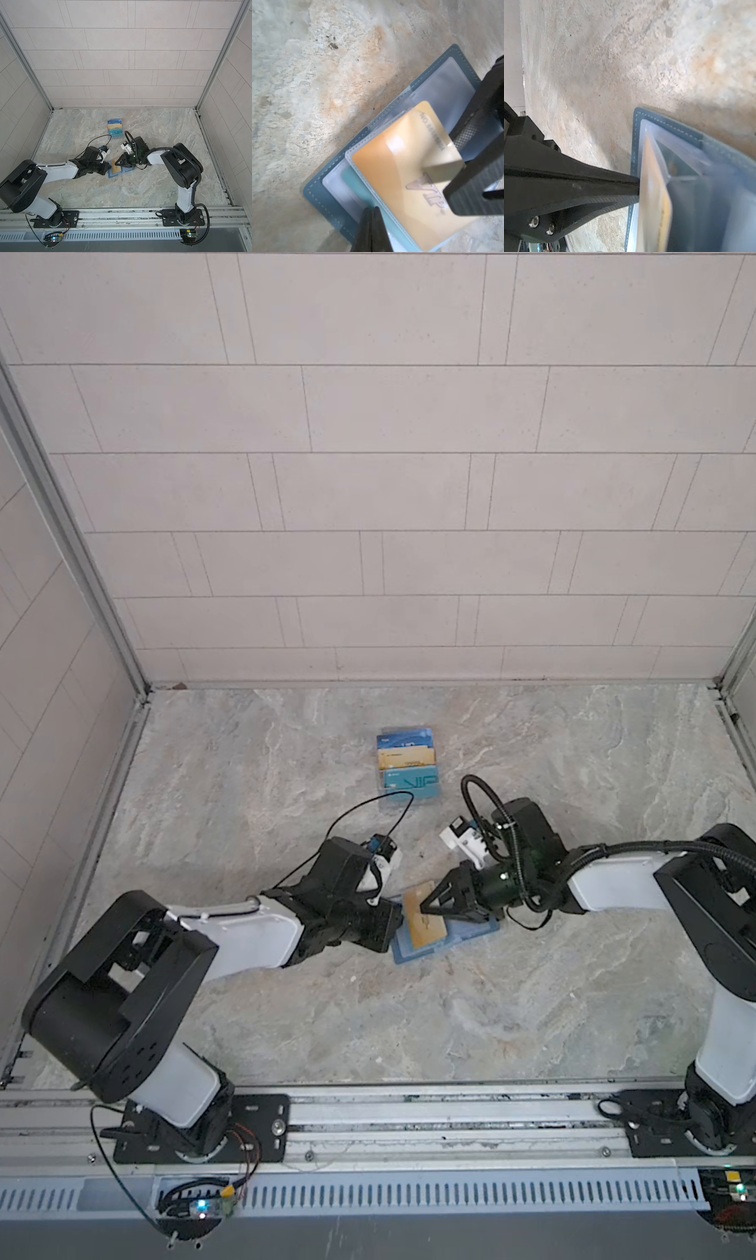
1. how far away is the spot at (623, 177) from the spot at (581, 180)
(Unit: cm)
2
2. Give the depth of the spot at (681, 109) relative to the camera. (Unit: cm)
11
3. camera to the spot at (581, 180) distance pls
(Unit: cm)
12
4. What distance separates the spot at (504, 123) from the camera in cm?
15
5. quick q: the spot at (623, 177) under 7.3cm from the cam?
no
